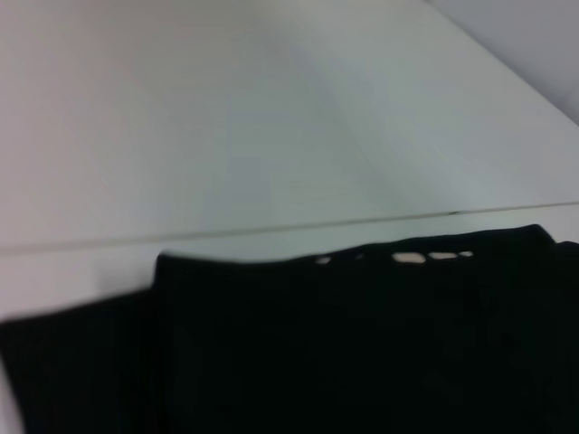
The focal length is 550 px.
The 3D distance between point x=507, y=358 and point x=510, y=195 comes to 27 cm.
Point x=195, y=316 is at a depth of 31 cm.
Of point x=507, y=358 and point x=573, y=313, the shallower in depth is point x=507, y=358.
Relative to point x=304, y=319, point x=500, y=142 is further back by 39 cm.
Of point x=510, y=195 and point x=407, y=240, the more distant from the viewpoint is point x=510, y=195.
The actual distance between point x=500, y=142 and point x=573, y=313 is close to 31 cm.
